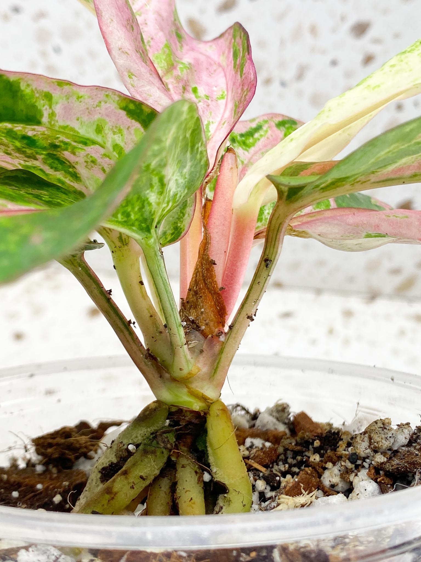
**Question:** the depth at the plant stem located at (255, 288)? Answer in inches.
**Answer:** About 8 inches

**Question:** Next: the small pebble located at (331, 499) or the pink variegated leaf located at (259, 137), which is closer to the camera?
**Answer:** The small pebble

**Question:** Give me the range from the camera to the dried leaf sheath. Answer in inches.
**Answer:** About 8 inches

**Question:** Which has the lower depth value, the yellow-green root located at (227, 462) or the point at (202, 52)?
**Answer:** The yellow-green root located at (227, 462)

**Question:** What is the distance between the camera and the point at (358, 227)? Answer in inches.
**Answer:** About 9 inches

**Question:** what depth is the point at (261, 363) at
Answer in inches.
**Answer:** About 12 inches

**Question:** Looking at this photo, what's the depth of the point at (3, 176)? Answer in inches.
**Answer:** About 8 inches

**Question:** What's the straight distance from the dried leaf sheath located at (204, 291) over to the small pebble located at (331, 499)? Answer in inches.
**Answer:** About 2 inches

